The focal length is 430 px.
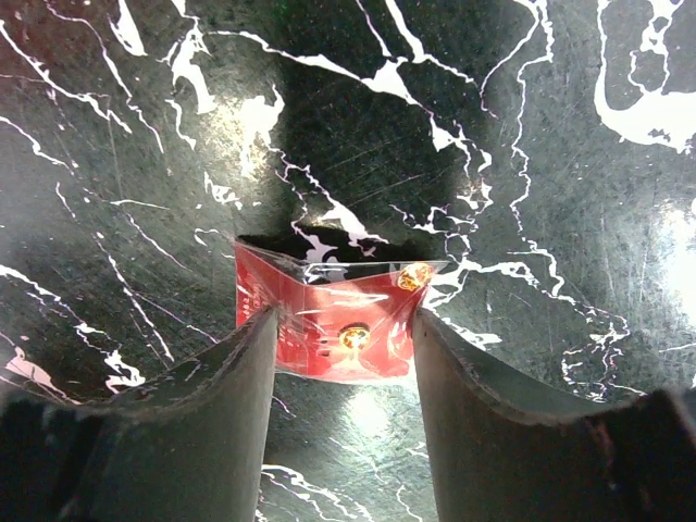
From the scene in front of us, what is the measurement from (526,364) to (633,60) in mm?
110

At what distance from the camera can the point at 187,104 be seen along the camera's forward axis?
10.9cm

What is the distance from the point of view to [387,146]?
0.373 feet

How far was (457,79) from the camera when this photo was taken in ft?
0.336

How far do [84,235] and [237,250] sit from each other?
5.0cm

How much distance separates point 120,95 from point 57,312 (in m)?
0.095

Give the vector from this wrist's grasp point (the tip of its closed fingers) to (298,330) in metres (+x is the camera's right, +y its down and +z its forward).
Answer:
(-0.017, 0.003, 0.002)

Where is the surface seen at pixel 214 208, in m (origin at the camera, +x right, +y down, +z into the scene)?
(-0.041, -0.017, 0.128)

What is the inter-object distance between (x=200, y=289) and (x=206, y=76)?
7.2 cm

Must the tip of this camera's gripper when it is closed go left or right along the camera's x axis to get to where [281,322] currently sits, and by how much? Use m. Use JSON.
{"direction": "left", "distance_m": 0.023}

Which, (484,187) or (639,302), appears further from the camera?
(639,302)

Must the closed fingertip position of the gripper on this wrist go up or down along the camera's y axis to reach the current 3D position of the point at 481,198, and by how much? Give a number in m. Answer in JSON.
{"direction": "up", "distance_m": 0.039}

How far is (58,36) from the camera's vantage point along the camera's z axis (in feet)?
0.328

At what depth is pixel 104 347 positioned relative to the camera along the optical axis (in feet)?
0.557

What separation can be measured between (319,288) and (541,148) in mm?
77

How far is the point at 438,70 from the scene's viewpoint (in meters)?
0.101

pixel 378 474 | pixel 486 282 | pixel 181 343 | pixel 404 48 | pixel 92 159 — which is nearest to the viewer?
pixel 404 48

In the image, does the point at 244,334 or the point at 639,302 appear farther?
the point at 639,302

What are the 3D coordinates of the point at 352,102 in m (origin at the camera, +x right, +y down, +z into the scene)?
(0.000, -0.041, 0.107)

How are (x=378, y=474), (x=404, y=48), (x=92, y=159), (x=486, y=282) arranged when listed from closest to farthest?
(x=404, y=48), (x=92, y=159), (x=486, y=282), (x=378, y=474)

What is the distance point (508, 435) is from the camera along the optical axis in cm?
6.4

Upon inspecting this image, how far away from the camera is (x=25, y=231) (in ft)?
0.445

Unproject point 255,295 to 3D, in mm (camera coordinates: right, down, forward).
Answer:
(-33, 10, 145)

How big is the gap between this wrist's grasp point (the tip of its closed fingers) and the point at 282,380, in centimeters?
4.9

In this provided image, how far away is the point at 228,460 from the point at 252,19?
98 millimetres

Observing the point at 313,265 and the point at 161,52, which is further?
the point at 313,265

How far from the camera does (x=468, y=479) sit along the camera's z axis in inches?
3.36
